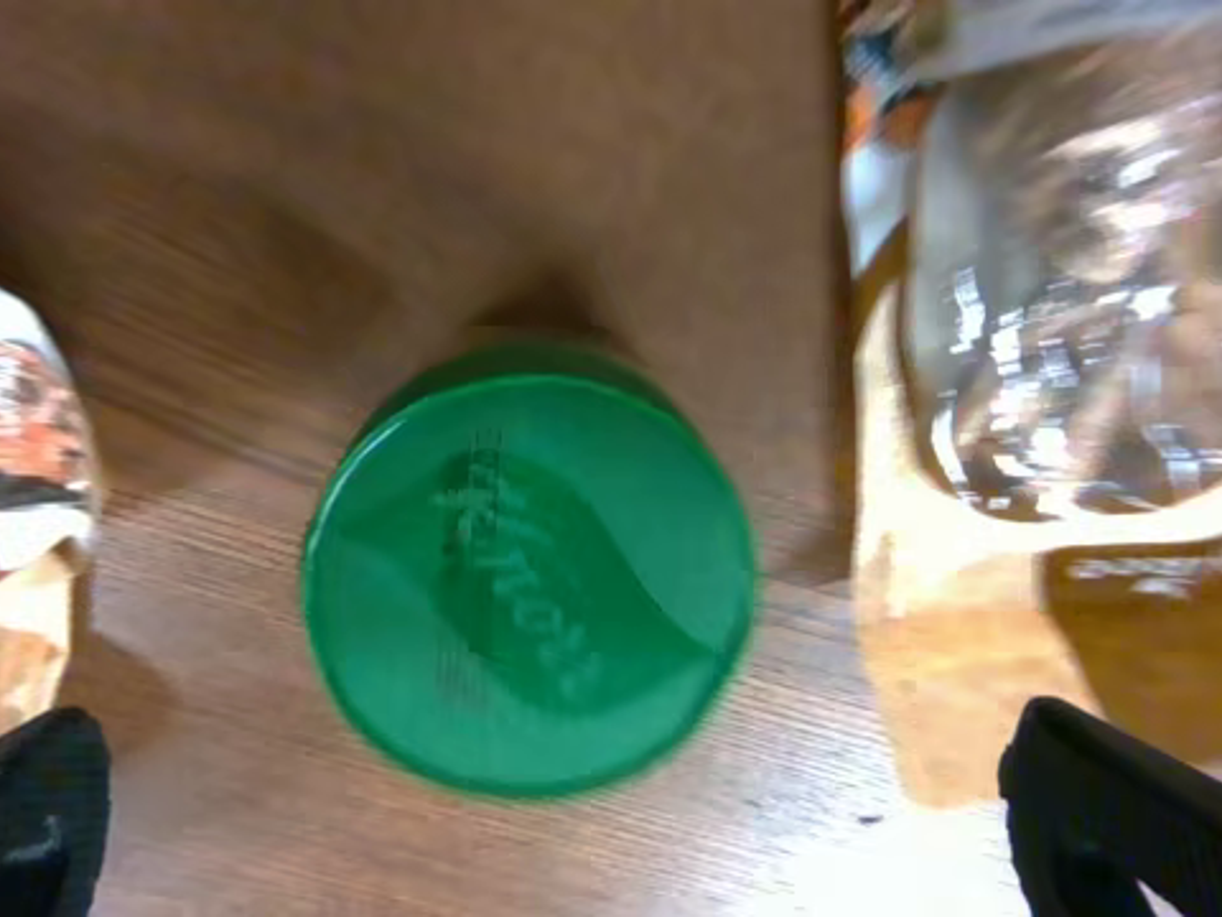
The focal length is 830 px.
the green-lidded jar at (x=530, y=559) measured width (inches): 2.5
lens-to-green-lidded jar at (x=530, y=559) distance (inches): 4.6
